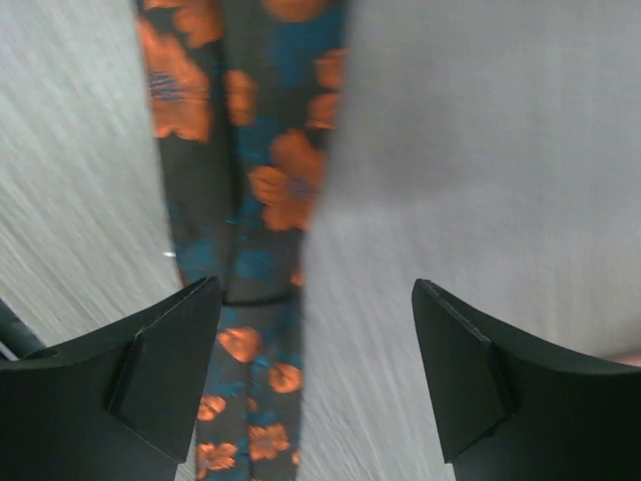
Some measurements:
pixel (302, 450) distance from viewpoint:
11.4 inches.
straight-line distance pixel (547, 279) to pixel (302, 450):
8.2 inches.
more distant: pixel (566, 346) or pixel (162, 149):
Pixel (566, 346).
dist pixel (563, 279) to pixel (162, 149):
8.8 inches.
viewer distance to pixel (263, 132):
6.6 inches.
camera range to pixel (547, 279):
8.8 inches.
farther from viewpoint pixel (401, 97) vs pixel (563, 279):
Pixel (563, 279).
